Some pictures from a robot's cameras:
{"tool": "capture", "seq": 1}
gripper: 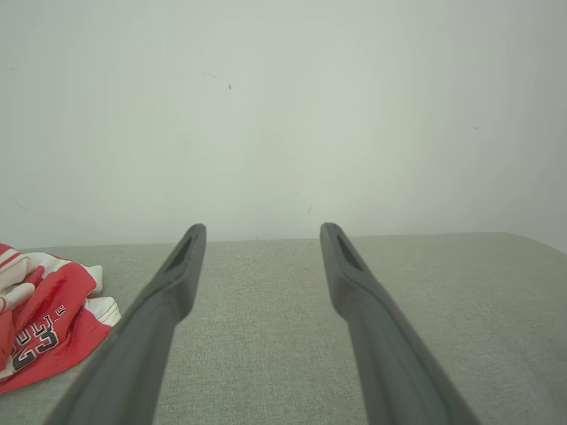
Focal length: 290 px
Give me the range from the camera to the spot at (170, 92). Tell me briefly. The depth is 20.2 inches.
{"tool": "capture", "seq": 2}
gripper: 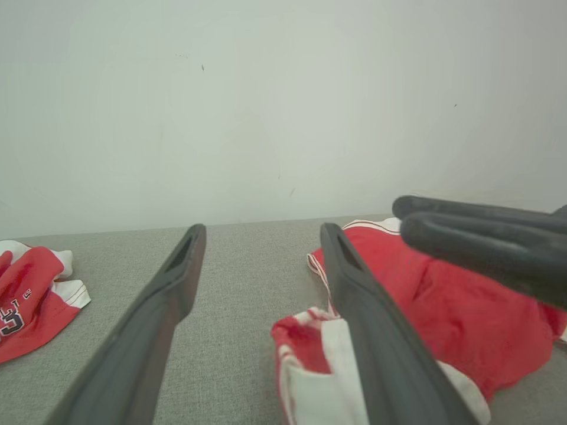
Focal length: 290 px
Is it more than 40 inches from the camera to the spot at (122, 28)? no
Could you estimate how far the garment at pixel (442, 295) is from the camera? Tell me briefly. That's 10.6 inches.
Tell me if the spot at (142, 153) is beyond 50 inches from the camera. no
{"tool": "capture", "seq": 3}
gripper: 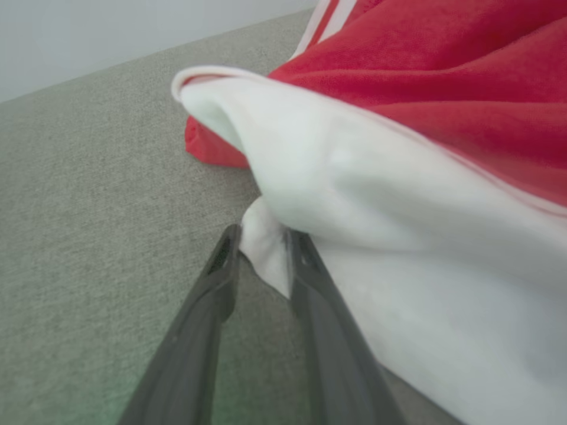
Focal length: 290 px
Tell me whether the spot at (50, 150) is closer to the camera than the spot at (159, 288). no
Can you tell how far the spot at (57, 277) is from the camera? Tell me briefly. 3.9 inches or so.
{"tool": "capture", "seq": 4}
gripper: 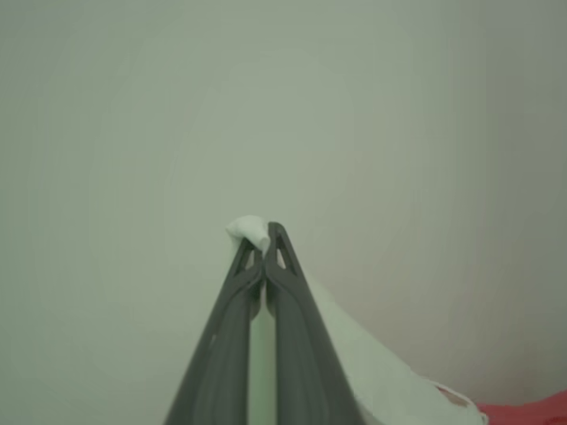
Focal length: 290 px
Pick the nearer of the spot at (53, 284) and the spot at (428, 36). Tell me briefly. Should be the spot at (53, 284).
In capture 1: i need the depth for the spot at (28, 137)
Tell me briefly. 18.7 inches.
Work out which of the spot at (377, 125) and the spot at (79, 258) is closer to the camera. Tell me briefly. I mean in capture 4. That would be the spot at (79, 258).
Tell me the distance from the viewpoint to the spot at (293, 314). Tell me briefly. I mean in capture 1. 12.3 inches or so.
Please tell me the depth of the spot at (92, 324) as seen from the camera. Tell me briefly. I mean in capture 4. 7.8 inches, roughly.
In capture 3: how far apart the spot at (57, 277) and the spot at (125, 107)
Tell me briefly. Somewhere around 4.1 inches.
